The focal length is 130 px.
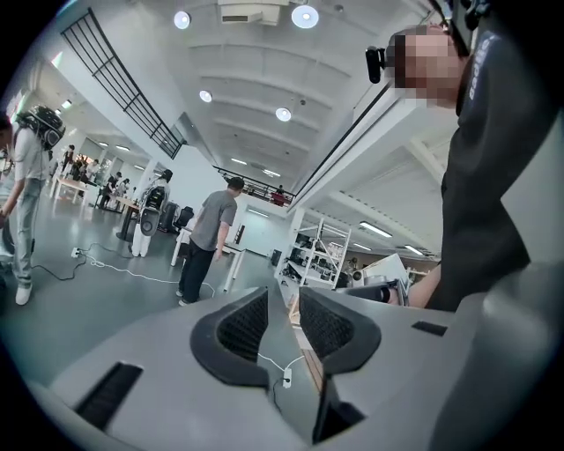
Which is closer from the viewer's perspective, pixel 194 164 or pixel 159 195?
pixel 159 195

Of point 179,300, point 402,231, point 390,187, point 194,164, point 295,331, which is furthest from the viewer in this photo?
point 194,164

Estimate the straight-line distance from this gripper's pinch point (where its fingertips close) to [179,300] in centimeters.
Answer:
191.7

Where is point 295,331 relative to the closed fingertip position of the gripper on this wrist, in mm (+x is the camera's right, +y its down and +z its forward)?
(181, 1445, 1436)

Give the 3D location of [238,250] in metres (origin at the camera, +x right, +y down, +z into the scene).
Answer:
(-0.747, 0.459, 2.194)

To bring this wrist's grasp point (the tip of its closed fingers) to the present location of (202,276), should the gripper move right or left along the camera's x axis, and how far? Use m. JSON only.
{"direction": "left", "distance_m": 0.911}

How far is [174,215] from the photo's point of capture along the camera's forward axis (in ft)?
13.421

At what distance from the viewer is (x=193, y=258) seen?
1297 mm

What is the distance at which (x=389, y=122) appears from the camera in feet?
2.856

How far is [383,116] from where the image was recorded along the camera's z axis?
0.960m

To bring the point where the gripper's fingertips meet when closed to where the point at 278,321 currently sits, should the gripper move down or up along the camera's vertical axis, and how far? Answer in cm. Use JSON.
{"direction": "down", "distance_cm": 136.8}

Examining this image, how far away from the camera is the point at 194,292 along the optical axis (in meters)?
1.268

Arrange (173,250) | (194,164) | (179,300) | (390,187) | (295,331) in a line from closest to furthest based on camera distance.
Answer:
(179,300) < (295,331) < (390,187) < (173,250) < (194,164)

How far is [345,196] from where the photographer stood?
2916 mm

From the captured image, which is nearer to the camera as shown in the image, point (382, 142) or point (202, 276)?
point (382, 142)

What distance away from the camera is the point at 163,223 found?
12.123 feet

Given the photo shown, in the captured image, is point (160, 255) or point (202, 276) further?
point (160, 255)

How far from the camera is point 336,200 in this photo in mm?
2940

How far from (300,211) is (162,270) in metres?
3.820

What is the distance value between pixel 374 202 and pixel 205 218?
335.8 centimetres

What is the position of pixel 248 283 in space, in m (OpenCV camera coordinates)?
(-0.752, 1.352, 2.832)

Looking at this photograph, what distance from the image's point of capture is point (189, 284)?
1.244 metres

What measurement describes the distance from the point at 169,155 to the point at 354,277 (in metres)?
7.250

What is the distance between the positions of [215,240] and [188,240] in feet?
5.906

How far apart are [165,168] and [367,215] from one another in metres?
7.500

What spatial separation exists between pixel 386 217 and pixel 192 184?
673.2 centimetres

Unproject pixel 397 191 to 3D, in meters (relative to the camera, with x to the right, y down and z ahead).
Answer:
(2.200, -0.620, 2.047)
